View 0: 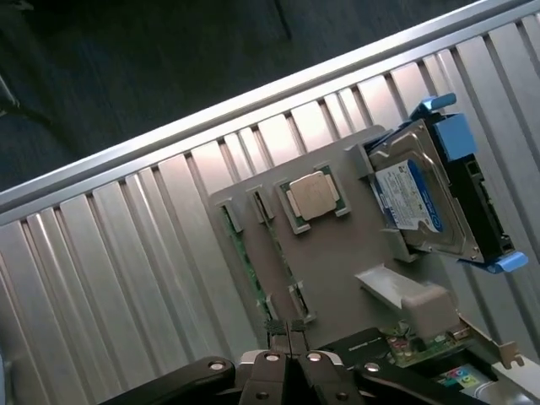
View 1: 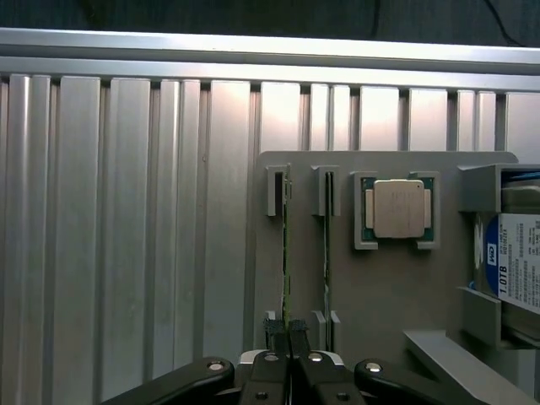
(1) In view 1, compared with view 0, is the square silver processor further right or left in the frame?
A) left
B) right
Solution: B
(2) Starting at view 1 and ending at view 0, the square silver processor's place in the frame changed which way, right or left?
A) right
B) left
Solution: B
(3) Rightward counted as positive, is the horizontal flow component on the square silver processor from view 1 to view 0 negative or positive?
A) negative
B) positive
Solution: A
